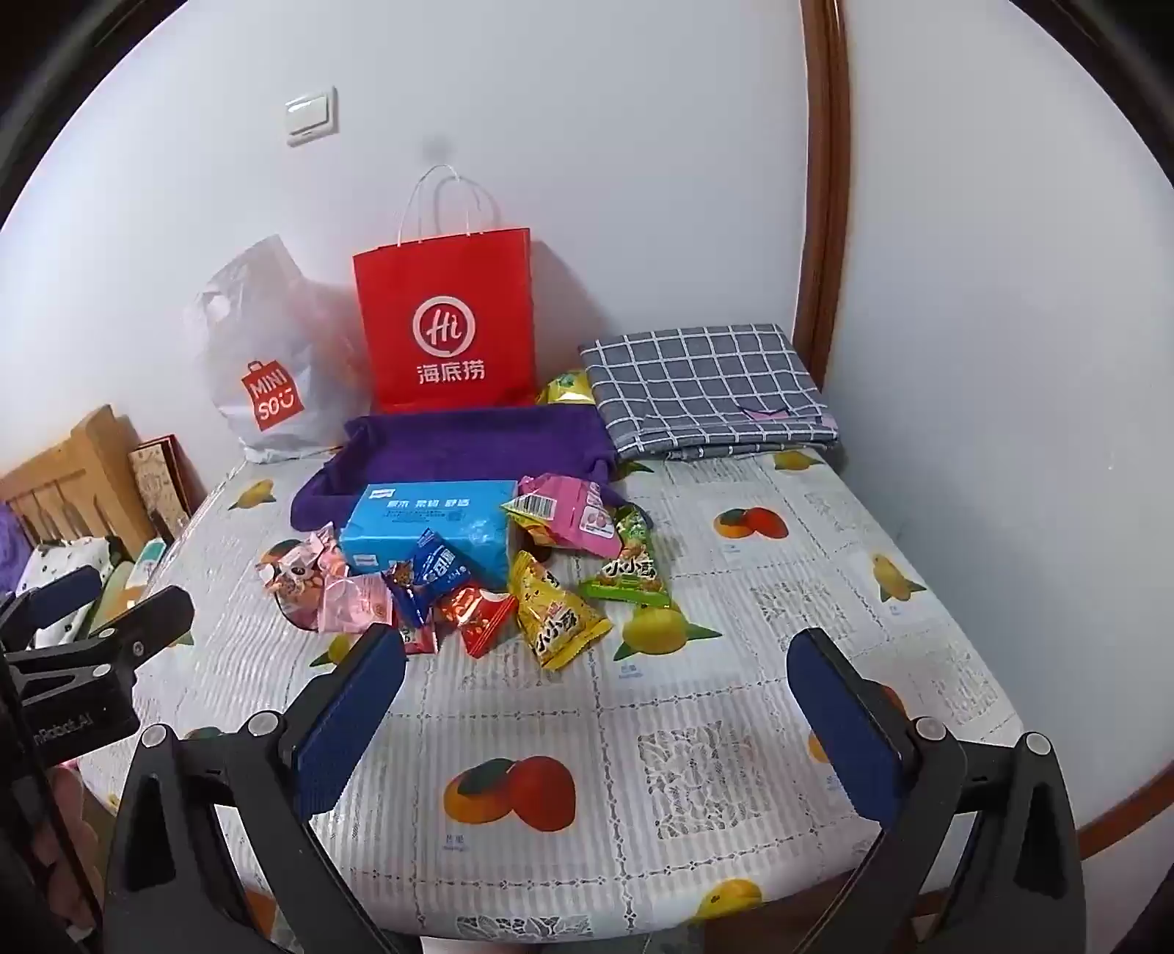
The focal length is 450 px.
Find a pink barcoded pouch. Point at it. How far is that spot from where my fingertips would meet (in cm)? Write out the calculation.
Where the fingertips would meet: at (599, 624), depth ≈ 12.9 cm
Pink barcoded pouch: at (580, 514), depth ≈ 36.2 cm
Forward = object depth - fingertip depth = 36.2 - 12.9 = 23.3 cm
Right of the fingertips ≈ -1.3 cm
Down from the fingertips ≈ -2.5 cm
Distance = √(forward² + right² + down²) = √(23.3² + (-1.3)² + (-2.5)²) = 23.5 cm
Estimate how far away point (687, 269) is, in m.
0.64
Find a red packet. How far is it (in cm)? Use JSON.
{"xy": [478, 616], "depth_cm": 32.2}
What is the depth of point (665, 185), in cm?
55.2
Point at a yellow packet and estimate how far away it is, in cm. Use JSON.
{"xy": [555, 616], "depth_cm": 31.5}
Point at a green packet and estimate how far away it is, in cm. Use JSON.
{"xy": [632, 572], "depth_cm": 35.9}
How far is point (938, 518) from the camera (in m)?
0.48
